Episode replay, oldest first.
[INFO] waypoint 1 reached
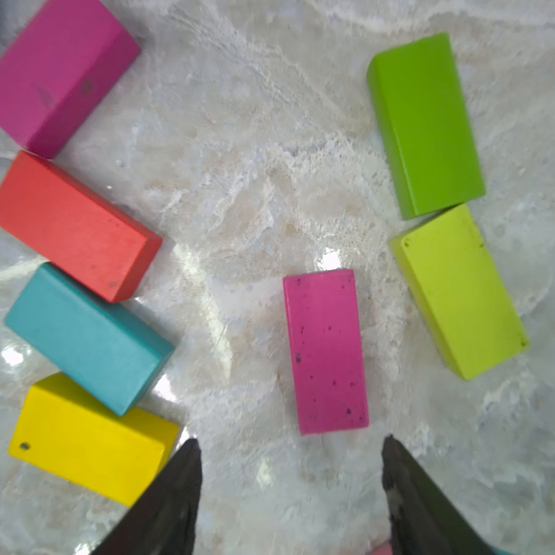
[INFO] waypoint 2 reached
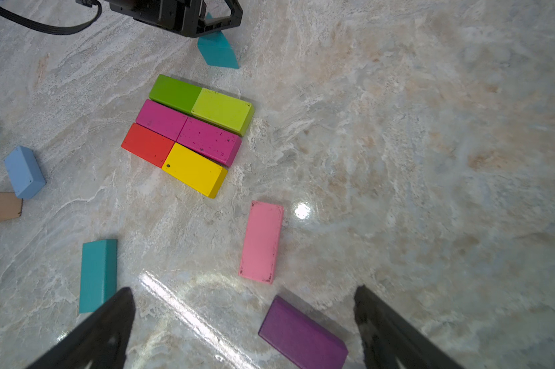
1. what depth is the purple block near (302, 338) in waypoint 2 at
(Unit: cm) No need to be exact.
17
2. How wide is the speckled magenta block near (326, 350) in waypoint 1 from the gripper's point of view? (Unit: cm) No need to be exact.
3
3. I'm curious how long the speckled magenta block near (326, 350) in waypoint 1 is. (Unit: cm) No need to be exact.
6
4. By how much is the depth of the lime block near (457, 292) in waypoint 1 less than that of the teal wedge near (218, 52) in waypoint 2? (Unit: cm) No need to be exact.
12
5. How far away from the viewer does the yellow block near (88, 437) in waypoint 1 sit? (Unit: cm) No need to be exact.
13
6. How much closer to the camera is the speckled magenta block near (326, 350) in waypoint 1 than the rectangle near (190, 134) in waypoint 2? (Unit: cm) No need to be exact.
11
